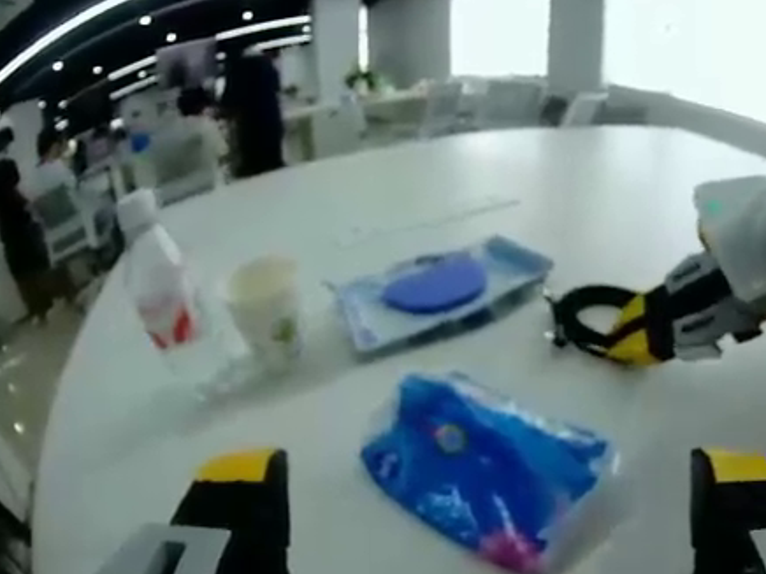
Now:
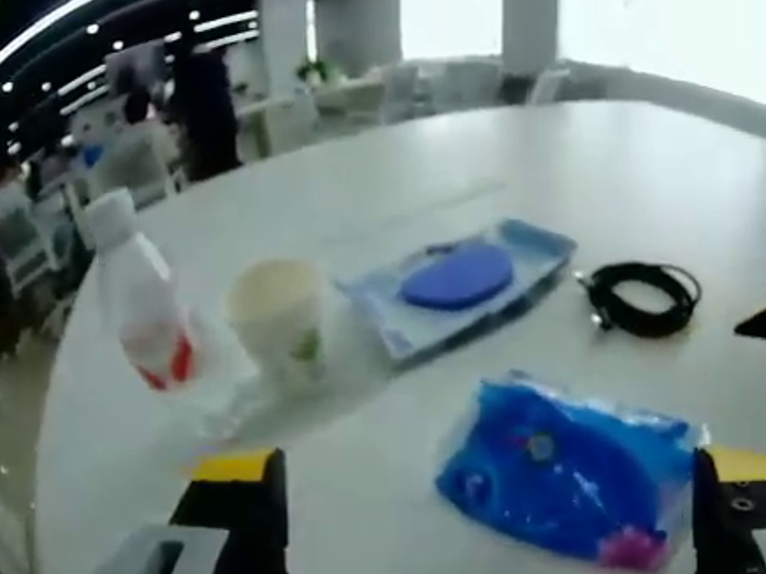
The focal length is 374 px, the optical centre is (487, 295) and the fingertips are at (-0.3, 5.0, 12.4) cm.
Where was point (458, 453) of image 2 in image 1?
[382, 434]
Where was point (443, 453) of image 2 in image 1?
[368, 432]
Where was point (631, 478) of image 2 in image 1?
[526, 483]
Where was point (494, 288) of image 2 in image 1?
[464, 298]
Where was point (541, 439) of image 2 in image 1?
[453, 433]
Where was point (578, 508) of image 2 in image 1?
[479, 503]
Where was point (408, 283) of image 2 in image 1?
[391, 287]
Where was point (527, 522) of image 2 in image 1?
[431, 508]
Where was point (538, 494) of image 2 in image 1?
[445, 483]
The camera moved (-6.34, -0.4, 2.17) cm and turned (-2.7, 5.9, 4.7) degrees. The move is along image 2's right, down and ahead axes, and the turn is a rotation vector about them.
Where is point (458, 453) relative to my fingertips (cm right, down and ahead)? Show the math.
In image 1: (382, 434)
Lens distortion: small
With the camera's turn undone = (382, 434) rotated by (2.7, -5.9, -4.7) degrees = (353, 428)
Shift in x = 353 − 458 = -105 px
Pixels from centre = 353 − 487 = -134 px
Depth = (focal length × move right − pixels from centre × move ahead) ÷ shift = (374 × (-6.34) − (-134) × 2.17) ÷ (-105) = (-2371.16 − (-290.78)) ÷ (-105) = -2080.38 ÷ (-105) = 19.8 cm
Right of the camera ≈ -1.6 cm
Down from the camera ≈ 9.0 cm
Offset = (right, down, depth) − fingertips = (-1.6, 9.0, 19.8) − (-0.3, 5.0, 12.4) = (-1.3, 4.0, 7.4) cm
Between the fingers? no
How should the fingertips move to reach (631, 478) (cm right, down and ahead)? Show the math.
In image 1: (526, 483)
Lens distortion: too large to triangulate
Depth ≈ 16.1 cm
Right of the camera ≈ 7.2 cm
Down from the camera ≈ 9.2 cm
Offset = (right, down, depth) − fingertips = (7.2, 9.2, 16.1) − (-0.3, 5.0, 12.4) = (7.5, 4.2, 3.7) cm
Between the fingers? no
